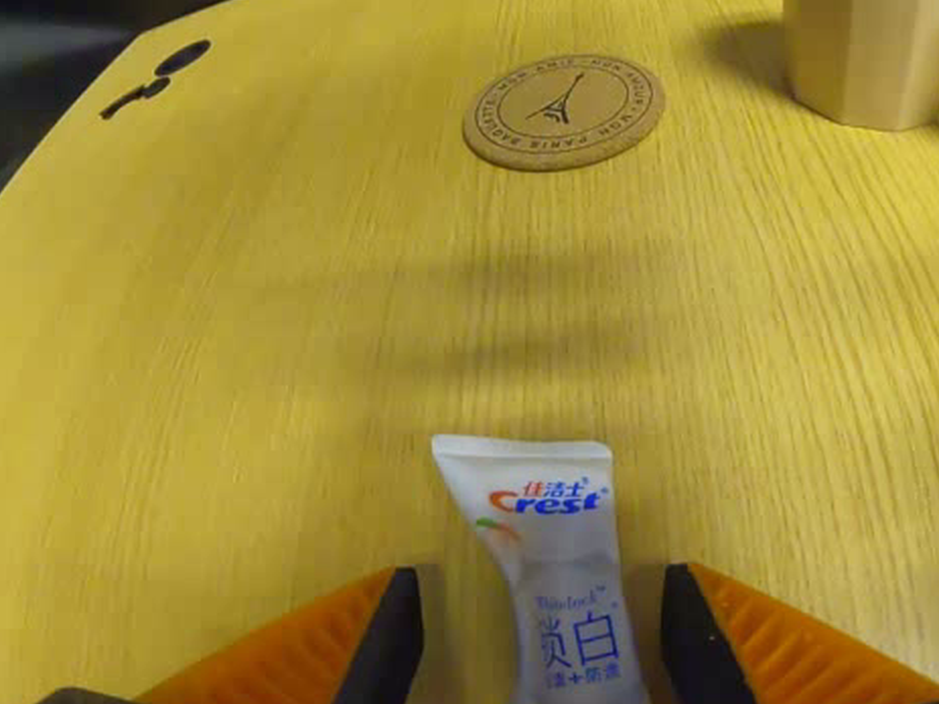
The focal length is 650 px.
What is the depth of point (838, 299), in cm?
19.8
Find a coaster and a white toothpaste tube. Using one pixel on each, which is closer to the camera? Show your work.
Coaster: at (564, 112), depth ≈ 28.2 cm
White toothpaste tube: at (536, 498), depth ≈ 15.4 cm
Depths: 15.4 < 28.2
Answer: white toothpaste tube
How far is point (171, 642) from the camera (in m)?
0.164
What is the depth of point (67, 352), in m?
0.259
